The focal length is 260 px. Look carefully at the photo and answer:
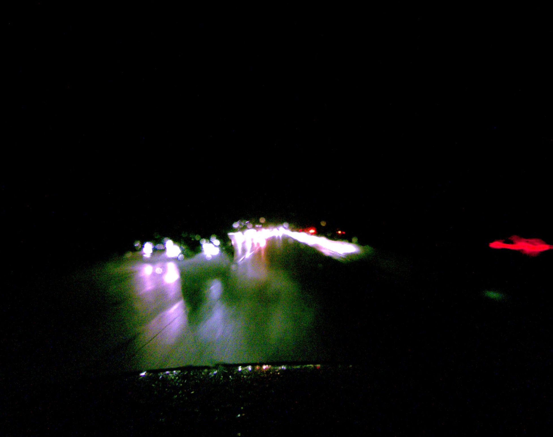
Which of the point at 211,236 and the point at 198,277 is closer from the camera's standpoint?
the point at 198,277

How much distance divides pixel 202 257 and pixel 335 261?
639 centimetres

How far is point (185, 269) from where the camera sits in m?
9.75

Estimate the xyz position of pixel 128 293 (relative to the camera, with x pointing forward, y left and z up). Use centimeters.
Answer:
(733, 425, -215)

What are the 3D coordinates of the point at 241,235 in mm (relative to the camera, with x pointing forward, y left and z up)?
(56818, 7667, -3687)

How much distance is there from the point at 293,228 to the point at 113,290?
6.89 metres

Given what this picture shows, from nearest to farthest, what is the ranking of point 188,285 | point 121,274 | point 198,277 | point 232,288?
point 232,288
point 188,285
point 198,277
point 121,274

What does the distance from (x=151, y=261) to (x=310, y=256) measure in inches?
356

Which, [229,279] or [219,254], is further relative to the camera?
[219,254]

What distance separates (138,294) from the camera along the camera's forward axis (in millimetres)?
7126

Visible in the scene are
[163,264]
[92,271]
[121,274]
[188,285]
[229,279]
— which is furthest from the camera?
[163,264]

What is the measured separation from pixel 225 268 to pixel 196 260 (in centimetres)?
203

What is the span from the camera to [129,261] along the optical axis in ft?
50.9

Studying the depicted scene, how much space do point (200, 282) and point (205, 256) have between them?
3.25ft

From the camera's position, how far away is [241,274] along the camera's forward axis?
9.84 metres

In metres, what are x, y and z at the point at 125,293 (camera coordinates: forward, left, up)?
(7.15, 4.22, -2.11)

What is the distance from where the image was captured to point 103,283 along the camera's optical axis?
354 inches

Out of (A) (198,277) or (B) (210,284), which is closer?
(B) (210,284)

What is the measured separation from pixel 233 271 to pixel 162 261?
615 cm

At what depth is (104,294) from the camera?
7.18 m

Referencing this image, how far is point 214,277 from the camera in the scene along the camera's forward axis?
9.40 metres

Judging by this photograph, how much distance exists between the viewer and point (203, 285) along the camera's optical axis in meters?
8.03

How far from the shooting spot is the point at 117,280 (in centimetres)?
937
